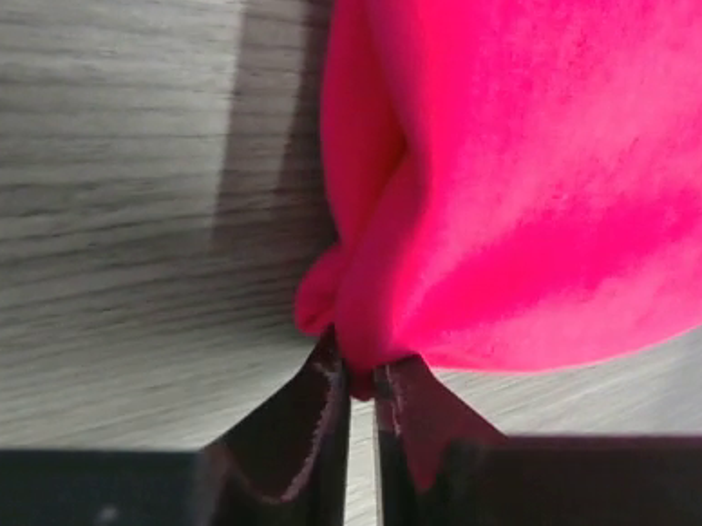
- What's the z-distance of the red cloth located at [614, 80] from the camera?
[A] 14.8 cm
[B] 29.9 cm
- A
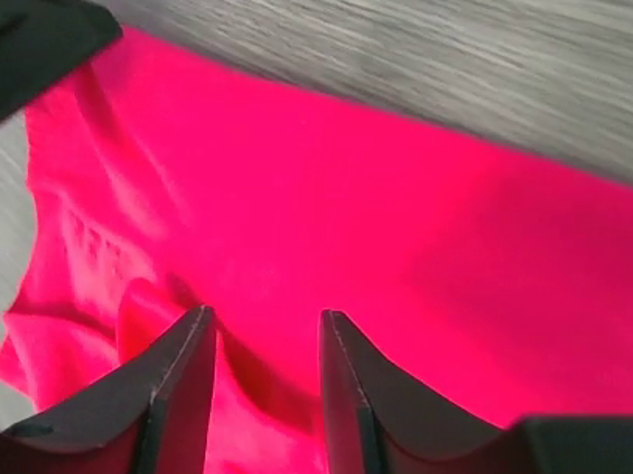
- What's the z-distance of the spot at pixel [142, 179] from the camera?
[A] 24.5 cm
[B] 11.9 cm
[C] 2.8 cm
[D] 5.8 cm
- A
